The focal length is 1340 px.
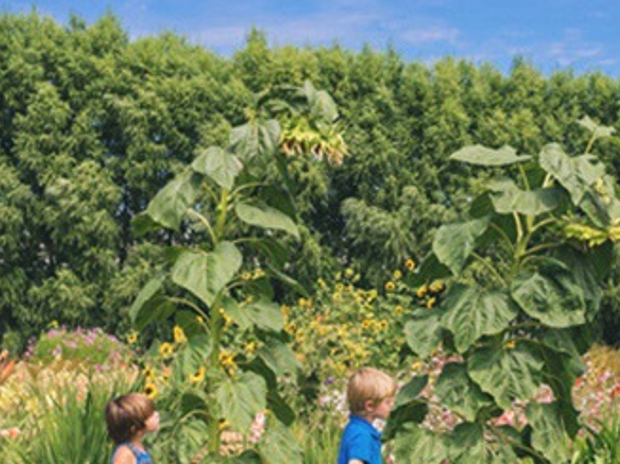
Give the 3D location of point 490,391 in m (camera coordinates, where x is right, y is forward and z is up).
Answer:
(0.74, 5.47, -0.65)

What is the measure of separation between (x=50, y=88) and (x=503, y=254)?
10.3 metres

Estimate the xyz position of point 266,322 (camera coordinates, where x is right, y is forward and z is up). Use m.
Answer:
(-0.18, 5.57, -0.38)

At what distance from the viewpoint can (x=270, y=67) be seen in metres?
16.2

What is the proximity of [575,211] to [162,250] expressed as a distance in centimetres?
179

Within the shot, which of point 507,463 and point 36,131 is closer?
point 507,463

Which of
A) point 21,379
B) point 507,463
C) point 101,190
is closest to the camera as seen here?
point 507,463

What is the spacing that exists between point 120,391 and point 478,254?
6.47 ft

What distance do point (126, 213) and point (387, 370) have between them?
6374 mm

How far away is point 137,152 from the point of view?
50.7 feet

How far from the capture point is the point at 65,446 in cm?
596

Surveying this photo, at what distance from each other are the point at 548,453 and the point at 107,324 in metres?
9.90

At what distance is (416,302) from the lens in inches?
518

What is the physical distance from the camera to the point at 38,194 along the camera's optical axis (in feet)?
50.7

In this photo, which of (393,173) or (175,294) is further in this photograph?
(393,173)

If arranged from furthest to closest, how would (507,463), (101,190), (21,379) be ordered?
(101,190)
(21,379)
(507,463)

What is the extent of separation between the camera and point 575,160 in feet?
18.6

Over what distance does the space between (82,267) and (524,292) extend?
10180mm

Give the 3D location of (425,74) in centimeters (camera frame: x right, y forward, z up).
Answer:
(142, 1649, 193)

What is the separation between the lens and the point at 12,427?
789cm

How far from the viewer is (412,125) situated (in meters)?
16.1

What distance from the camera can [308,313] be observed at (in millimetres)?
11408

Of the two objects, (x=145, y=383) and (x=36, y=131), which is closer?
(x=145, y=383)
